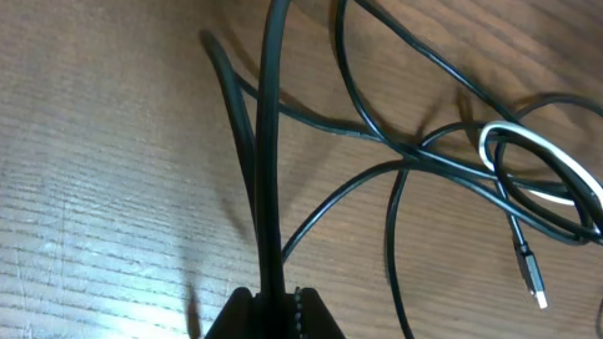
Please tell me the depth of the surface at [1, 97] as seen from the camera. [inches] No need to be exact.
Roughly 7 in
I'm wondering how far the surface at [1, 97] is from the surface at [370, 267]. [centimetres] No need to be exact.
Roughly 21 cm
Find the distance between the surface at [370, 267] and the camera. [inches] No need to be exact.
Roughly 10 in
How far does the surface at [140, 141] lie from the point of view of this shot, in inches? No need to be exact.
Roughly 8 in
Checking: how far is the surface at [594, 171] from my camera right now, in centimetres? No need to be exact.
Roughly 30 cm
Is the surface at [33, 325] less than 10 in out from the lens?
Yes
